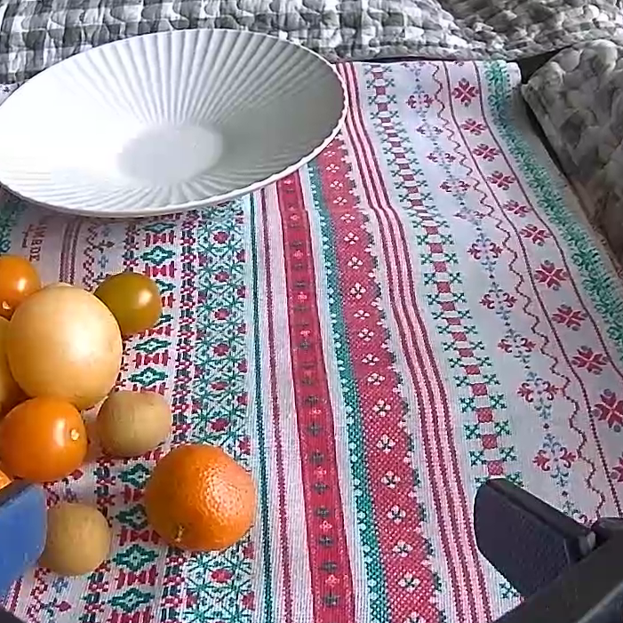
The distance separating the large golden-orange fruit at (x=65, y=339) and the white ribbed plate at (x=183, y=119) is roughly 21.5 cm.
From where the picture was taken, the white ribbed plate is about 41.0 cm away.
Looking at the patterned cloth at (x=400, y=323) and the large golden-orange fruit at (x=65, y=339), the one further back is the patterned cloth.
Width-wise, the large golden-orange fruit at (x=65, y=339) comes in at 4.7 cm.
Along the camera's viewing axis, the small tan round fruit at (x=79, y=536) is 21.2 cm out.
